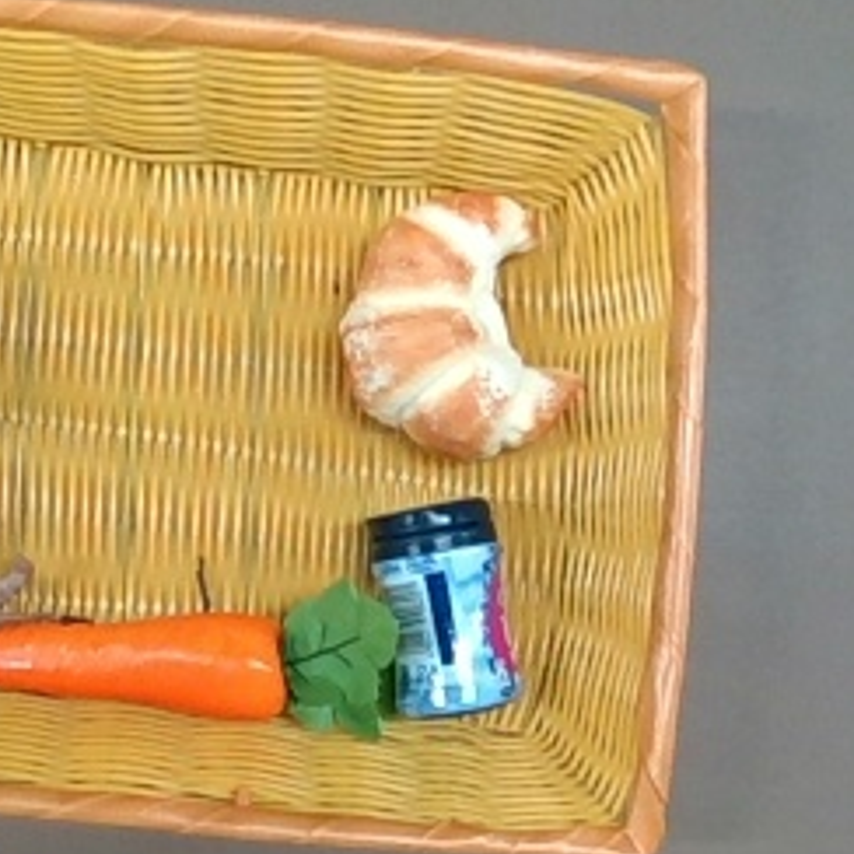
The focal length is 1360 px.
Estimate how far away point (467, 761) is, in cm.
53.1
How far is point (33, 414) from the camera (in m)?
0.543
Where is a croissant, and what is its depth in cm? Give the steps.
Position in the image: (435, 369)
Edge pixels: (417, 207), (485, 457)
Size in the image = √((485 - 417)² + (457 - 207)²) = 259 px
True size ≈ 9.6 cm
Distance = focal length · true size / size in the image = 1360 · 9.6 / 259 = 50.4 cm
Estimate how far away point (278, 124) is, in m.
0.511
